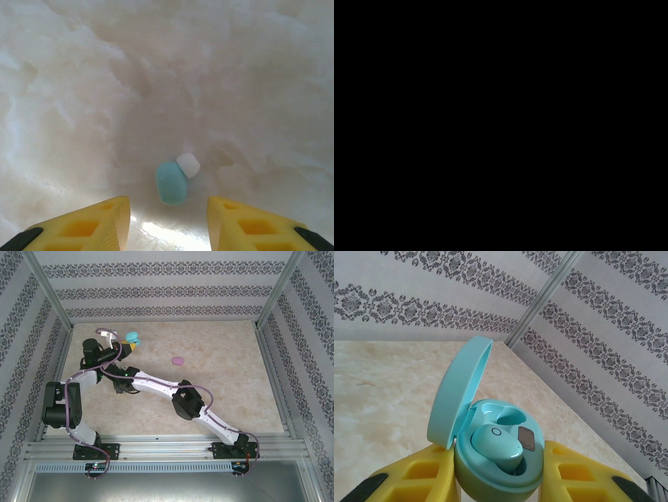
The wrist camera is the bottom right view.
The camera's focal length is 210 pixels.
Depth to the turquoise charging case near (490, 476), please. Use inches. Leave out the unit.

2.7

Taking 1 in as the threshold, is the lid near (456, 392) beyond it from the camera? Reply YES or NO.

YES

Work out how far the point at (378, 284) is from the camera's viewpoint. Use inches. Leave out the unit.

14.6

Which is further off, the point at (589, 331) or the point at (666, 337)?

point at (589, 331)

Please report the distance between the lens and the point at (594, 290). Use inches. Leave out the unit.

28.7

